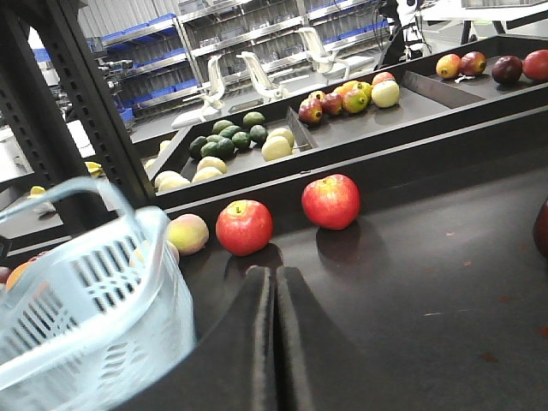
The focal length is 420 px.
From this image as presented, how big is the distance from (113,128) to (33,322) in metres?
0.426

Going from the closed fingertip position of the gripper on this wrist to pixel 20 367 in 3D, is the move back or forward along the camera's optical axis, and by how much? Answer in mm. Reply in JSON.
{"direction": "forward", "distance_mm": 205}

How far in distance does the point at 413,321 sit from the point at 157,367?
0.279 metres

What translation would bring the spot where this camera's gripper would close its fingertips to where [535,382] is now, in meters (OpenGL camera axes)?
(0.230, -0.133, -0.249)

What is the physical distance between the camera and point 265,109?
62.39 inches

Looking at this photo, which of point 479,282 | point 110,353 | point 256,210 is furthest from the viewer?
point 256,210

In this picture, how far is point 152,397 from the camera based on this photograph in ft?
0.198

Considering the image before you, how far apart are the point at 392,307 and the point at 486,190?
311mm

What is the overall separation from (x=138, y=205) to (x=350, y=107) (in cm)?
75.8

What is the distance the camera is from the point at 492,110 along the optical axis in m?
0.861

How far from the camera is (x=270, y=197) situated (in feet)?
2.690

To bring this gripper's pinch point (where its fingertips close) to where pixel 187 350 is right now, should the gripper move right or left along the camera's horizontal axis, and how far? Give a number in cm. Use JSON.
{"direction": "left", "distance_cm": 10.0}

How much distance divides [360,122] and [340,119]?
0.109 m

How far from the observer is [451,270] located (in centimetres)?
53.9

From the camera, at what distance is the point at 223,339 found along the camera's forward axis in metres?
0.079

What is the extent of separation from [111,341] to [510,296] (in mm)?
412

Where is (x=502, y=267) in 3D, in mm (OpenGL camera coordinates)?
(279, -88, -515)

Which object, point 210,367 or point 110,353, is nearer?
point 210,367

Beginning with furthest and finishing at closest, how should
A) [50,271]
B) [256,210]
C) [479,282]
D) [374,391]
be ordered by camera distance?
[256,210]
[50,271]
[479,282]
[374,391]

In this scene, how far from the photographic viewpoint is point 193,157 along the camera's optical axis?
4.553ft

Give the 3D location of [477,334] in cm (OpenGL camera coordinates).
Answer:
(21.0, -14.3, -43.6)

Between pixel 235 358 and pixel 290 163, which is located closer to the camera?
pixel 235 358

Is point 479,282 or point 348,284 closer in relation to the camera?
point 479,282

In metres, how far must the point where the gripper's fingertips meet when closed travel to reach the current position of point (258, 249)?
0.609

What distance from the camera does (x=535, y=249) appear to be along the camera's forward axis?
526mm

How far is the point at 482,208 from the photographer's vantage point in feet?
2.125

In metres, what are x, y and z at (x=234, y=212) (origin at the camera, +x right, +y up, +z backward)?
(-0.063, -0.032, -0.716)
